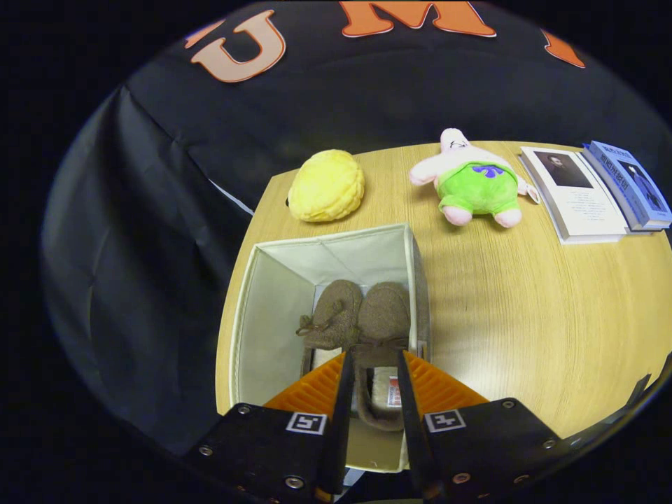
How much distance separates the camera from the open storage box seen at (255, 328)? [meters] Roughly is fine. approx. 0.24 m
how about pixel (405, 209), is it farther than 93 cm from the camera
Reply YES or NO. NO
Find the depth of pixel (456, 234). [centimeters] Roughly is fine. approx. 34 cm
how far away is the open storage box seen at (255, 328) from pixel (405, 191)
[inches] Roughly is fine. approx. 15 in
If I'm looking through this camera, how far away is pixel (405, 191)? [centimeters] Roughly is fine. approx. 43 cm
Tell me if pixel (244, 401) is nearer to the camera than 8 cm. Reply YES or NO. NO
